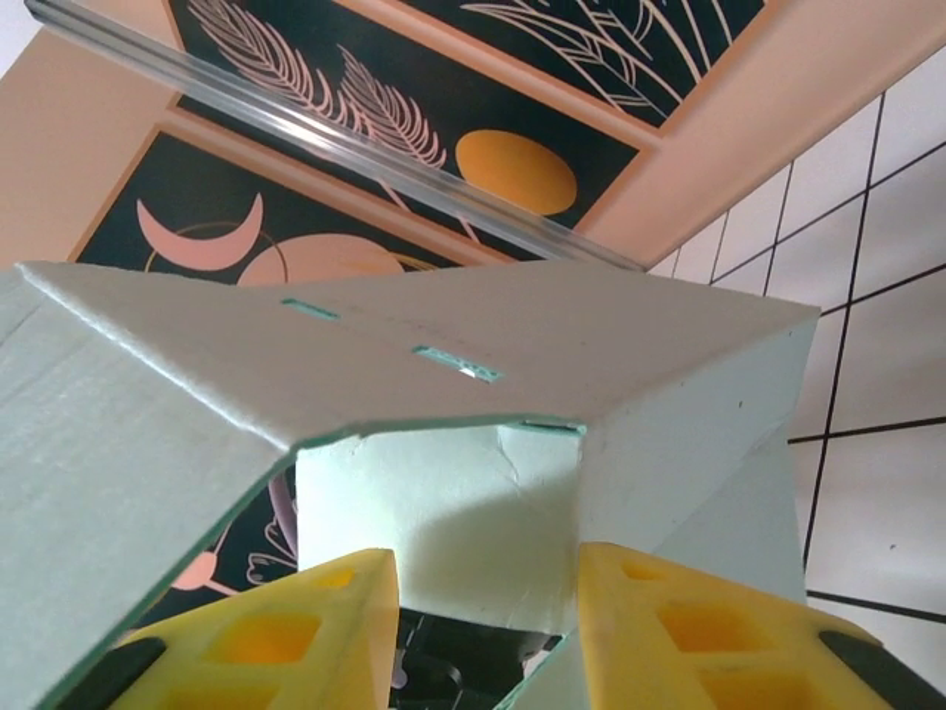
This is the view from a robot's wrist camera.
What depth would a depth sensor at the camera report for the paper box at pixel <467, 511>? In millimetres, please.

99 millimeters

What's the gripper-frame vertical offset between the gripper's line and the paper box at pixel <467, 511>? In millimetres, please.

up 6 millimeters

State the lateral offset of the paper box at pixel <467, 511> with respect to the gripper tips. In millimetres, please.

left 3 millimeters

